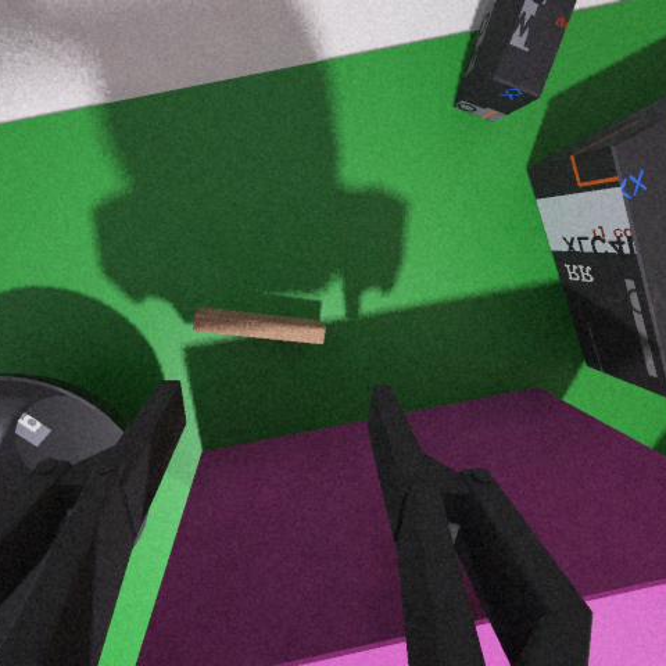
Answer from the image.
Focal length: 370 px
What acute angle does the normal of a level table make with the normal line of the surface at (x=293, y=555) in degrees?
90
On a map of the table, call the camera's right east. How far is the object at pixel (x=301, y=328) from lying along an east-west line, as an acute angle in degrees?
9
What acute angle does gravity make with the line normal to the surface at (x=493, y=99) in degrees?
90
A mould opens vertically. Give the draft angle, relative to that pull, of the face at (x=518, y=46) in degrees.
90
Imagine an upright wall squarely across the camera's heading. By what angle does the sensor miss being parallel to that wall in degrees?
72
